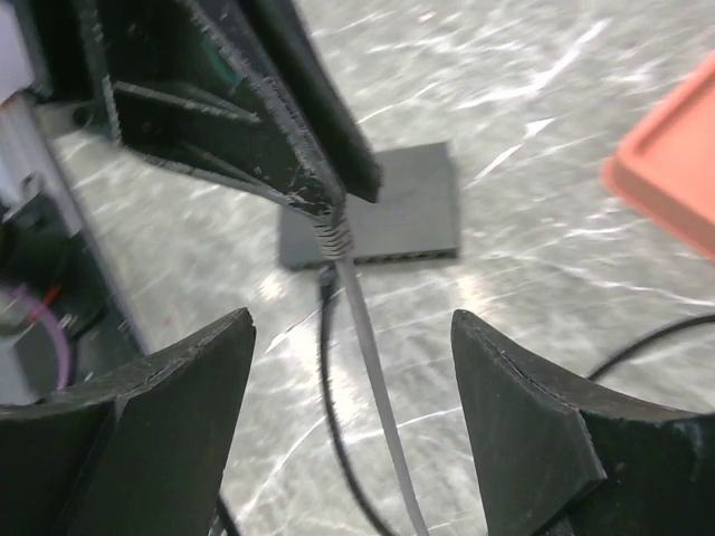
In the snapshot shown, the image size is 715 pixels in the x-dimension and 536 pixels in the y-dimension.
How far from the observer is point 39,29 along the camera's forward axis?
125 mm

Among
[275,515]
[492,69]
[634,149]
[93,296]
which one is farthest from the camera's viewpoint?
[93,296]

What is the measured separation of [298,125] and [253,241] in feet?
1.060

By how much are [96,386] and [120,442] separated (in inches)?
0.70

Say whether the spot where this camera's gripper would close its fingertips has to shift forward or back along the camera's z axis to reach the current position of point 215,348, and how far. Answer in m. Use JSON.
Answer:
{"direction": "back", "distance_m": 0.038}

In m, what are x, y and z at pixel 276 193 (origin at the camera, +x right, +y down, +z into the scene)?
(-0.029, -0.024, 0.145)

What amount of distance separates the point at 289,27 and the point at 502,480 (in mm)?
133

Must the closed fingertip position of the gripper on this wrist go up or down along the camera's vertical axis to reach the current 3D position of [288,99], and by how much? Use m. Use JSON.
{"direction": "up", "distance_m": 0.066}

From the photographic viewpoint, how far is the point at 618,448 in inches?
1.95

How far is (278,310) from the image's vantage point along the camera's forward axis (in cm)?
40.8

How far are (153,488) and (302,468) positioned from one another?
0.307 m

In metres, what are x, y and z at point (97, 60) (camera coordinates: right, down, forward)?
(-0.081, -0.062, 0.131)

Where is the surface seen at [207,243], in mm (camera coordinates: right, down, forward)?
(-163, -23, 452)

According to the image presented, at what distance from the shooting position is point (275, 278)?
0.419m

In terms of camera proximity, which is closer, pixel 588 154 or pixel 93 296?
pixel 588 154

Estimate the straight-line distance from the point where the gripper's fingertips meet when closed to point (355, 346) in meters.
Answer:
0.234

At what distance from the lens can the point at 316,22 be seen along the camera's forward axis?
49.9 cm

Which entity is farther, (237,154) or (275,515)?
(275,515)

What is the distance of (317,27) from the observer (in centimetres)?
49.7

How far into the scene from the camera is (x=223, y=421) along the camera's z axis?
0.119m

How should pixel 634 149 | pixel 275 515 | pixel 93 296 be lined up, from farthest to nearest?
1. pixel 93 296
2. pixel 275 515
3. pixel 634 149

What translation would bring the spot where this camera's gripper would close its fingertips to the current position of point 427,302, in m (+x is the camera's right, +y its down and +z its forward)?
(0.057, 0.012, 0.223)

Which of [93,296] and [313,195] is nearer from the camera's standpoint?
[313,195]

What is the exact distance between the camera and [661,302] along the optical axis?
1.064ft

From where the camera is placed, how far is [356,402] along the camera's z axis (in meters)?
0.364

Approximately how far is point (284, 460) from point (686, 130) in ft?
1.373

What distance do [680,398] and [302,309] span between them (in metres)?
0.299
